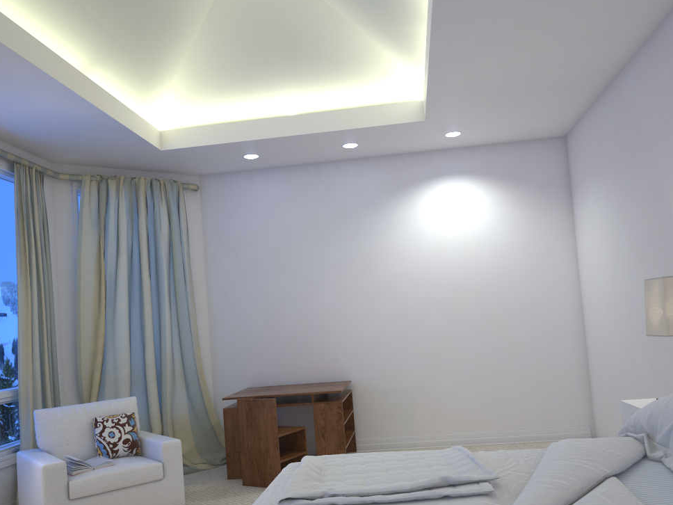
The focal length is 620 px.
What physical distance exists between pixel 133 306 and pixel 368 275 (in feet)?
6.42

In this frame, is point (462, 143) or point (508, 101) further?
point (462, 143)

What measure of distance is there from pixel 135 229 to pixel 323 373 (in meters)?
1.97

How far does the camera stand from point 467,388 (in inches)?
200

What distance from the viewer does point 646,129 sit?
3505 millimetres

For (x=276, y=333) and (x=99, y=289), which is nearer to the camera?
(x=99, y=289)

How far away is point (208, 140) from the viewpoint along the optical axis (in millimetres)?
4701

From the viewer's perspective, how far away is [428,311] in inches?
204

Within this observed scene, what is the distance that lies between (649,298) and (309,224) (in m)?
3.06

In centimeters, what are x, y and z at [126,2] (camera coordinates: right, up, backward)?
(-119, 141, -360)

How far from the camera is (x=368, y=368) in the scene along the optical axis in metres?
5.19

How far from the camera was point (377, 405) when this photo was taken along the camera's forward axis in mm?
5151

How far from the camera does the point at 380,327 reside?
5.22m

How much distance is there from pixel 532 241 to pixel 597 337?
3.12 ft

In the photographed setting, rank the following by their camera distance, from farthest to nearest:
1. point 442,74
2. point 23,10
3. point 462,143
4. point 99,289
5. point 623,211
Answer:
point 462,143 > point 99,289 > point 623,211 > point 442,74 > point 23,10

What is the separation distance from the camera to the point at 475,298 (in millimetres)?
5149

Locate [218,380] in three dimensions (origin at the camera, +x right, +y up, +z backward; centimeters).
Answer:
(-103, -112, -534)

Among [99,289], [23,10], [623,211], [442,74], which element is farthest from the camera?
[99,289]

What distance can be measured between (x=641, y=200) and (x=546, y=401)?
203 cm

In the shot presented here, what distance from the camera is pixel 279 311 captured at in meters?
5.34

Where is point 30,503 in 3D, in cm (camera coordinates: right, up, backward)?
(-174, -143, -344)

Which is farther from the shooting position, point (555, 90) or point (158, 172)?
point (158, 172)

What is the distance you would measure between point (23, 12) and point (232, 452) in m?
3.09
